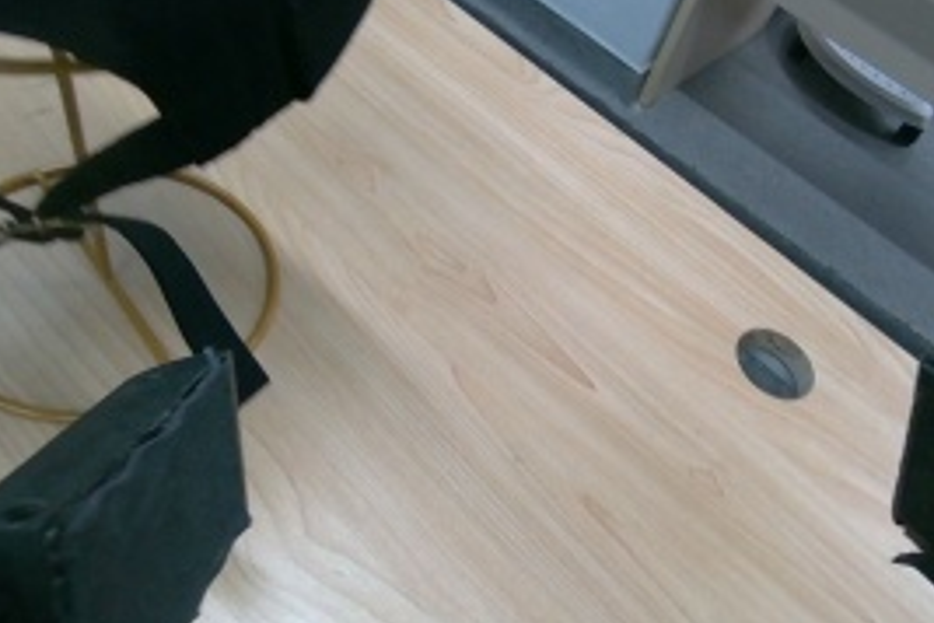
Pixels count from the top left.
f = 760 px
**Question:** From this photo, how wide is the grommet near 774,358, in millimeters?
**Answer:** Roughly 50 mm

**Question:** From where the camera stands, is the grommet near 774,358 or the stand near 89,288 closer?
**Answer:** The stand

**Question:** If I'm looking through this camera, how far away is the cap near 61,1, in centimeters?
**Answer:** Roughly 18.3 cm

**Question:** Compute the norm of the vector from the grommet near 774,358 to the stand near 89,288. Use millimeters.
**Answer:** Roughly 370 mm

